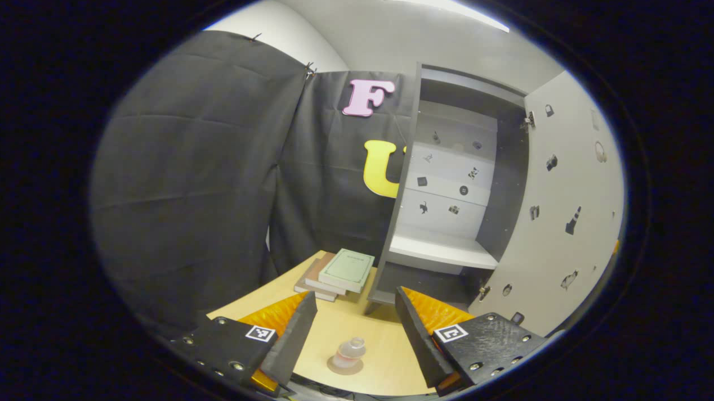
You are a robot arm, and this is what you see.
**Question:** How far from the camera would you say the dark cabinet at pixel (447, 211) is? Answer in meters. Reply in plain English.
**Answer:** The dark cabinet at pixel (447, 211) sits 0.688 m from the camera.

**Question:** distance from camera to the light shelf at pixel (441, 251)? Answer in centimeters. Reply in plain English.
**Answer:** The light shelf at pixel (441, 251) sits 48.7 cm from the camera.

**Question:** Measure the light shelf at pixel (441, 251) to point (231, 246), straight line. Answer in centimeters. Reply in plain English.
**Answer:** The vector from the light shelf at pixel (441, 251) to point (231, 246) has a length of 100.7 cm.

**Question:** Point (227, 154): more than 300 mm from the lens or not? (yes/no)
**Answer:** Yes.

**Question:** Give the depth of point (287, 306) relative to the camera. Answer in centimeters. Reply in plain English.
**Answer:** The distance between the lens and point (287, 306) is 10.6 cm.

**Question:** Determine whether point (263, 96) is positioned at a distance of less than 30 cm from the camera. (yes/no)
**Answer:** No.

